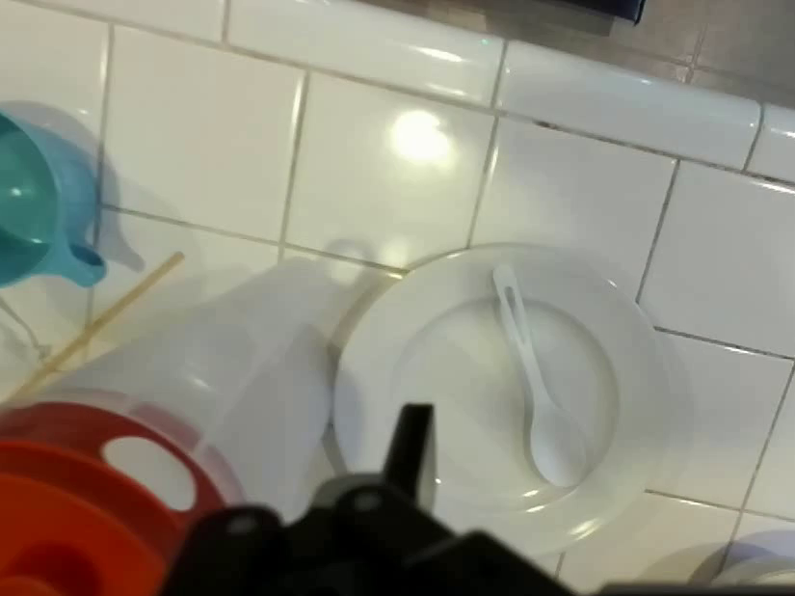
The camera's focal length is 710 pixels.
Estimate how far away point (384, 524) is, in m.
0.109
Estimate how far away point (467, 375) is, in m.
0.453
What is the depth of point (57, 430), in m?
0.233
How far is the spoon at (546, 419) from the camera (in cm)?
46.7
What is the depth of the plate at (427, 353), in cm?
45.6
